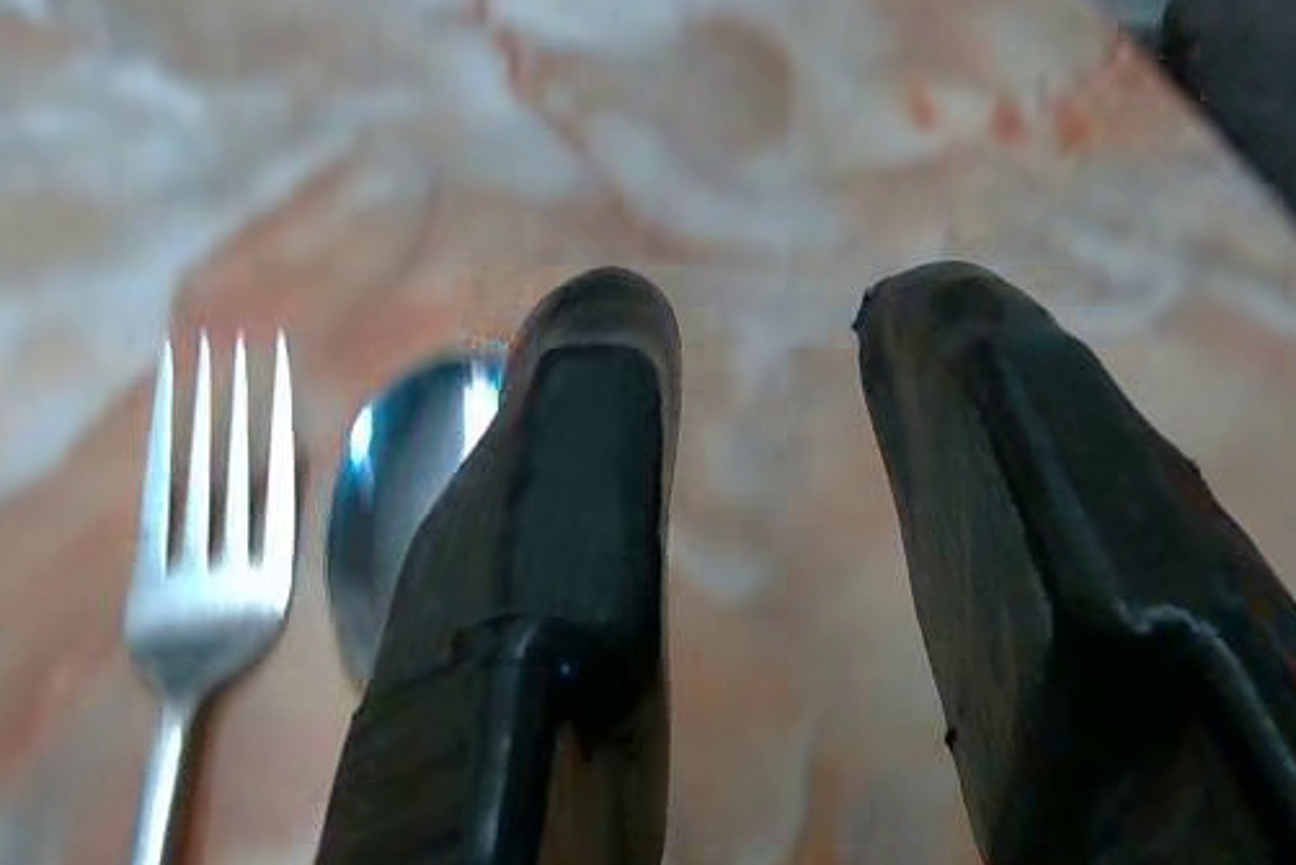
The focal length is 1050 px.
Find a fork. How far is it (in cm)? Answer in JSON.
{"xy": [205, 610], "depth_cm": 15.5}
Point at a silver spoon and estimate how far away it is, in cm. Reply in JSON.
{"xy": [411, 437], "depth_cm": 15.2}
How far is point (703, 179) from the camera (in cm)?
24.4
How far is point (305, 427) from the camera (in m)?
0.181
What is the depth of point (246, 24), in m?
0.271
